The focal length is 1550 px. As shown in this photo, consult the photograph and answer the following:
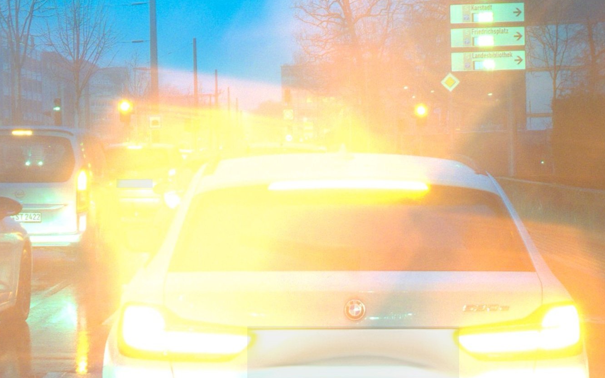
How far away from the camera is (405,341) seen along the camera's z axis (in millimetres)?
5183

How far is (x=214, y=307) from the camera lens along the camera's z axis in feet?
17.0

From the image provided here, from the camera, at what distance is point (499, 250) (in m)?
5.14

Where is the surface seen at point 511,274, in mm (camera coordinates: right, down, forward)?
(693, 280, 5144)

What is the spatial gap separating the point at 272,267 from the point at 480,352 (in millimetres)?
752

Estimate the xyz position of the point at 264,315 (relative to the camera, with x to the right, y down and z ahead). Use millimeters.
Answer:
(-127, 418, 5167)

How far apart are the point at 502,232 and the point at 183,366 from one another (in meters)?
1.16

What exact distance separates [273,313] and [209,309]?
216 millimetres

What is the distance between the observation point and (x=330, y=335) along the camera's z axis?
5160mm

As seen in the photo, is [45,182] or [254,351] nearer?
[254,351]

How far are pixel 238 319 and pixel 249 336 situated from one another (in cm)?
7

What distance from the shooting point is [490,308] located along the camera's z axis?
205 inches

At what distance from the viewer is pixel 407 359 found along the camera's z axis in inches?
204

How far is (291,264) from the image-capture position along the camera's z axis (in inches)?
206

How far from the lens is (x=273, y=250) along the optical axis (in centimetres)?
521

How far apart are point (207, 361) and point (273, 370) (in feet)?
0.76

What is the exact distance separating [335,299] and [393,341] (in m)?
0.24

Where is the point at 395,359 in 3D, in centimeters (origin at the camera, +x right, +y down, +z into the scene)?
(31, 57, 520)

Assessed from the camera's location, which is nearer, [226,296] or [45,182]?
[226,296]

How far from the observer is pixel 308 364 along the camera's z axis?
519cm
